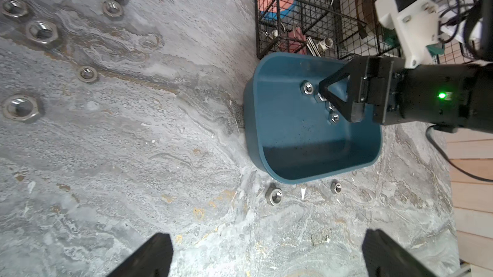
Which horizontal direction in the frame should the gripper slide to get away from the shiny nut at x=40, y=30?
right

To reach the shiny nut at x=40, y=30, does the gripper need to move down or up in the image?
up

